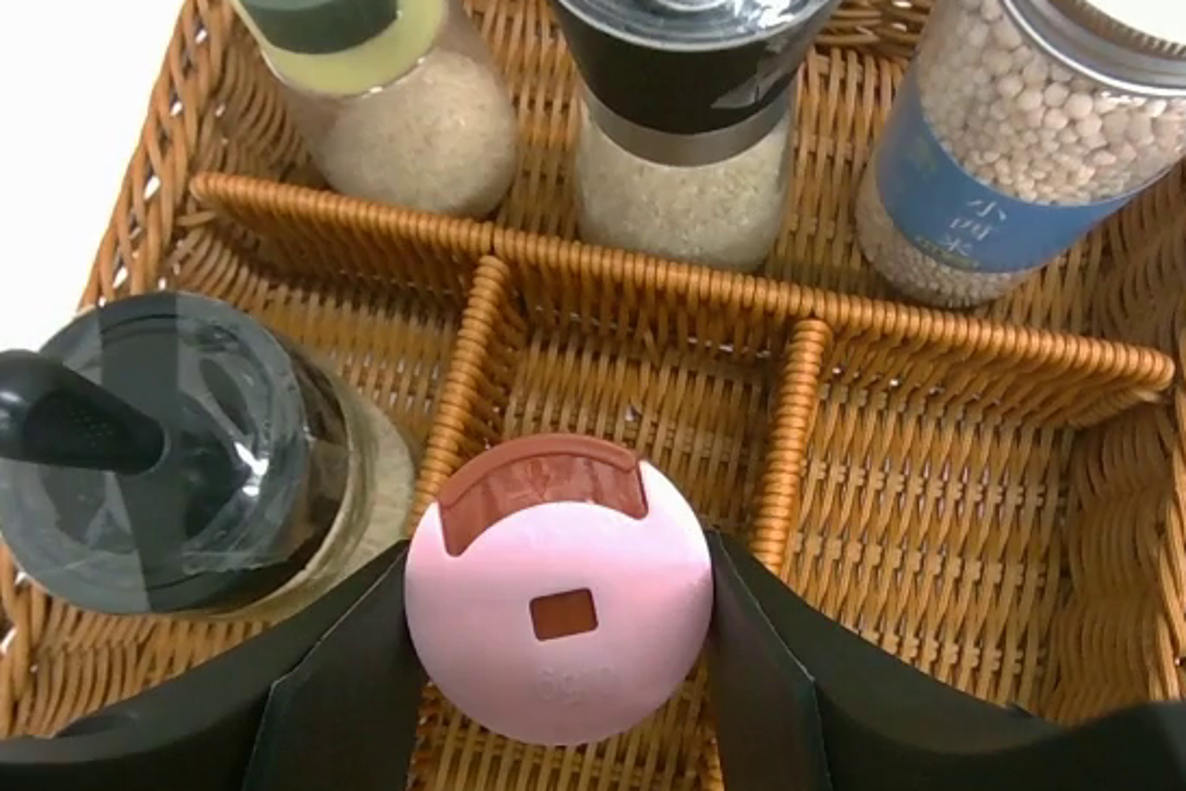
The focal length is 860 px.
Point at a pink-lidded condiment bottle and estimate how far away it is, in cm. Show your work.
Position in the image: (562, 603)
Edges: (559, 436), (559, 744)
Apparent size = 744 - 436 = 308 px
Physical size ≈ 4.6 cm
Distance from the camera = focal length * physical size / apparent size = 860 * 4.6 / 308 = 12.8 cm
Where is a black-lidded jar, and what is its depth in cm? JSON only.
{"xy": [168, 451], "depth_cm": 15.3}
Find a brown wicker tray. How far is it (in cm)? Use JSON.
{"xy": [981, 549], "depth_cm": 24.6}
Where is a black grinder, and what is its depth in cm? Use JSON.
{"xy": [688, 72], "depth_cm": 15.0}
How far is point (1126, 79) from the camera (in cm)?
12.8
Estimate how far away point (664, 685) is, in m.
0.126
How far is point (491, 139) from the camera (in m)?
0.245
